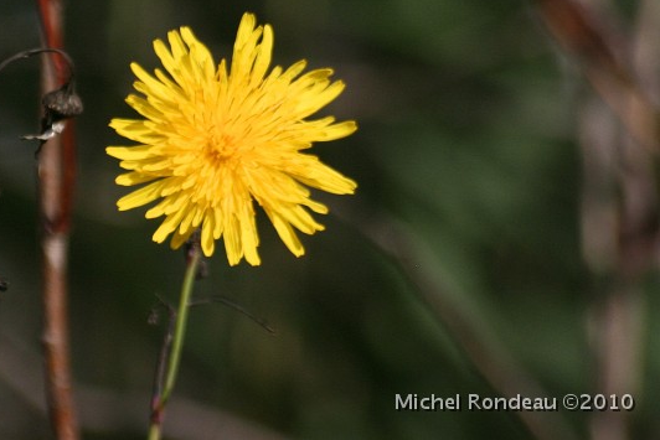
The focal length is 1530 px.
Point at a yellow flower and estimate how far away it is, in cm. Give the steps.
Location: (228, 143)
Edges: (132, 68), (325, 212)
Apparent size = √((325 − 132)² + (212 − 68)²) = 241 px
Actual size ≈ 3.6 cm
Distance = focal length × actual size / apparent size = 1530 × 3.6 / 241 = 22.9 cm
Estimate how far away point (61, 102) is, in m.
0.21
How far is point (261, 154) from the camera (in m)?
0.23
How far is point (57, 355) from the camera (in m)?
0.23
